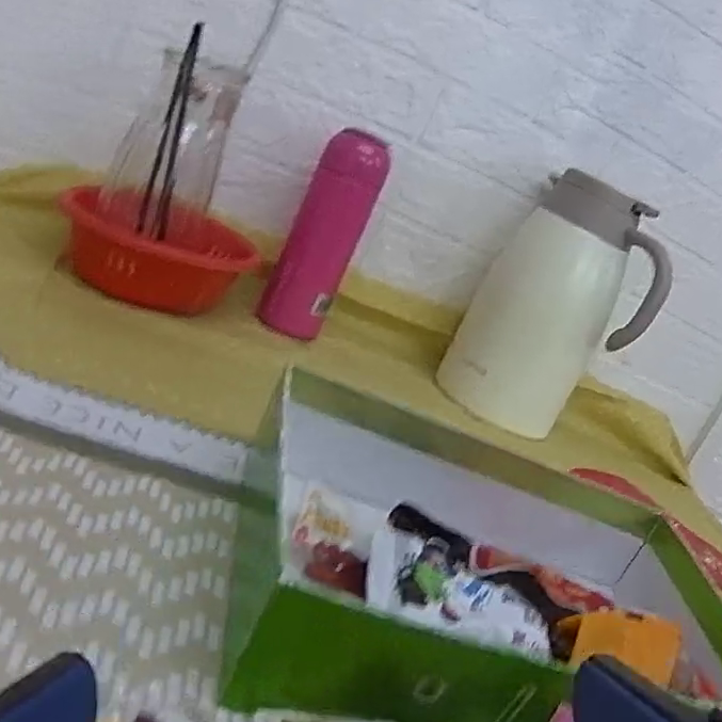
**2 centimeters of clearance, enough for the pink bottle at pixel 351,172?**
No.

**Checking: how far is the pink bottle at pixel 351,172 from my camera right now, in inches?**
26.4 inches.

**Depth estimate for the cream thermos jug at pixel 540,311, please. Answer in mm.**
724 millimeters.

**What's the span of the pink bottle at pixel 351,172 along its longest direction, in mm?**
199 millimeters.

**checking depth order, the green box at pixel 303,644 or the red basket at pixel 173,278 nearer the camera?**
The green box.

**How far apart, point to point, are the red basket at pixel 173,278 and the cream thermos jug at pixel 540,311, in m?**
0.339 meters.

